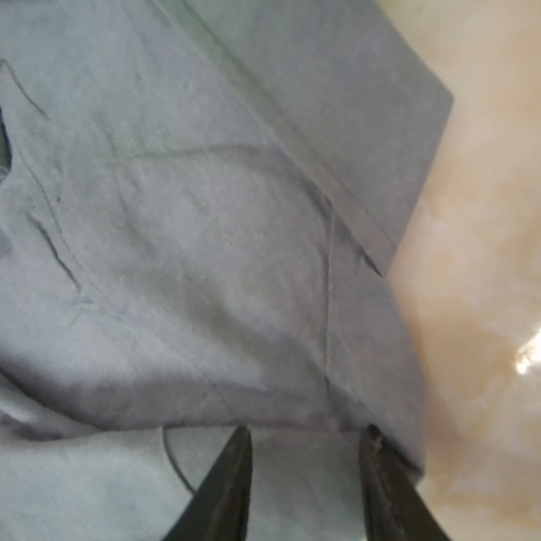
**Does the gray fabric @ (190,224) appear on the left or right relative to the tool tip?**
left

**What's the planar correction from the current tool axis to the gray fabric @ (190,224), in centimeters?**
left by 4.0 centimeters, up by 5.2 centimeters

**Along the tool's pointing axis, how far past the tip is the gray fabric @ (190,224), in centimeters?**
~4.6 centimeters

